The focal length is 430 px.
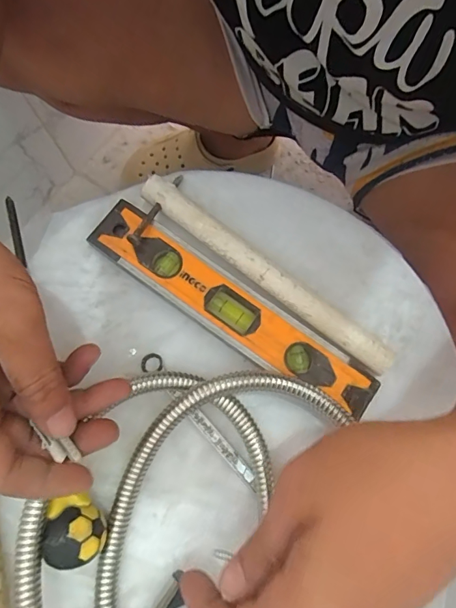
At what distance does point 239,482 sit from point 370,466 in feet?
0.424

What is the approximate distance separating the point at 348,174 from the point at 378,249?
0.238 metres

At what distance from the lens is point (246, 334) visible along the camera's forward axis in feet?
0.951

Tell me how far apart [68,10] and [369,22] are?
0.263 meters

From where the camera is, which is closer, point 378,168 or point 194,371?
point 194,371

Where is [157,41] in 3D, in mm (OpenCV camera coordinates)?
(-69, -259, 426)

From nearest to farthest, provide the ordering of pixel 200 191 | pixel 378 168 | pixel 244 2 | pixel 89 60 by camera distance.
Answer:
pixel 244 2, pixel 200 191, pixel 89 60, pixel 378 168

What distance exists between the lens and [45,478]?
0.690ft

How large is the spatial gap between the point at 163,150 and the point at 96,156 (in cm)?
13.7

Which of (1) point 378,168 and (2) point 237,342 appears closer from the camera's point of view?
(2) point 237,342

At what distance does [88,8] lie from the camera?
37.7cm

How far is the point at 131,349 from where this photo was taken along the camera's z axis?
296mm

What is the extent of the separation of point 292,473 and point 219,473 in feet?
0.358

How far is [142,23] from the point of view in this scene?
0.410 m

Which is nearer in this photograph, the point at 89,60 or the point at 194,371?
the point at 194,371

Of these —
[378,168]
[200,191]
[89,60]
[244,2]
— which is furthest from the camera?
[378,168]

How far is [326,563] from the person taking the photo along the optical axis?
15.6 cm

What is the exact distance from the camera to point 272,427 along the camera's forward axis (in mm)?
289

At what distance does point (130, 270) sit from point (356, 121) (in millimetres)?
241

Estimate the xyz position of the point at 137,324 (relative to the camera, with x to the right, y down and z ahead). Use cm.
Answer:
(-6.3, 1.4, 30.2)

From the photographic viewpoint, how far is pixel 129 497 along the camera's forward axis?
0.867 ft

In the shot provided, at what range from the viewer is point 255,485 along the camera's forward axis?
27.1 cm

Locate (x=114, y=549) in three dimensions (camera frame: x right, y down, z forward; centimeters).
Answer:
(-6.8, 14.7, 25.9)
